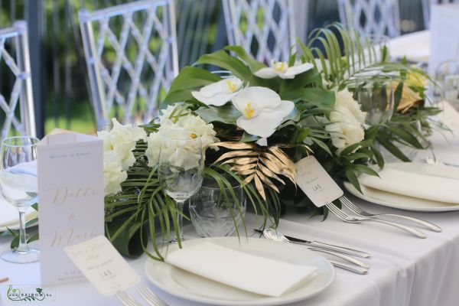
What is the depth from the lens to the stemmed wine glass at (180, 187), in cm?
174.1
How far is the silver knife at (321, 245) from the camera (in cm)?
180.9
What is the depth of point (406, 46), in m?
4.03
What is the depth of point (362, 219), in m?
1.95
